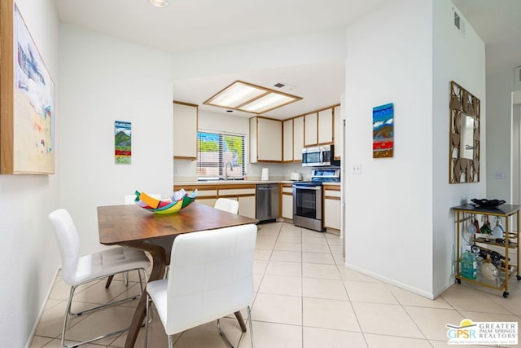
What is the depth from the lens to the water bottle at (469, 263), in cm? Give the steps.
Opposite edges: (468, 250), (468, 278)
Real span parallel to the image plane ≈ 26.0 cm
Span in pixels = 278 − 250 = 28 px
Focal length ≈ 240 px
Depth = focal length × real span ÷ span in pixels = 240 × 26.0 ÷ 28 = 222.9 cm
